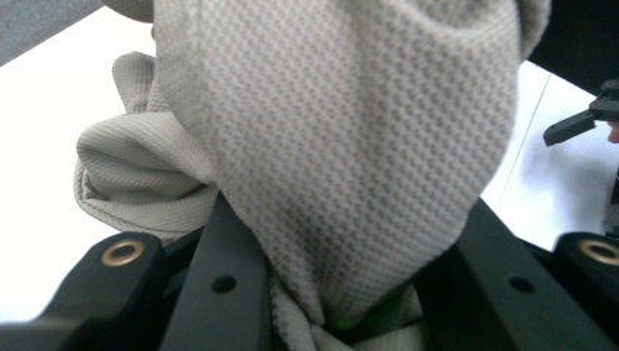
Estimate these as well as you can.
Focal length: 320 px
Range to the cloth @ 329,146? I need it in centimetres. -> about 5.8 cm
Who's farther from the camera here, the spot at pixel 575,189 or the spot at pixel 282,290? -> the spot at pixel 575,189
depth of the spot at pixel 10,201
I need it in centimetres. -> about 24.9 cm
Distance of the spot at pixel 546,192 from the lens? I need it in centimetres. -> about 33.4 cm
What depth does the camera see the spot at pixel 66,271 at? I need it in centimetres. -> about 23.4 cm
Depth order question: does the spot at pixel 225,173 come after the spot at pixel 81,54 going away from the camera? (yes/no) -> no
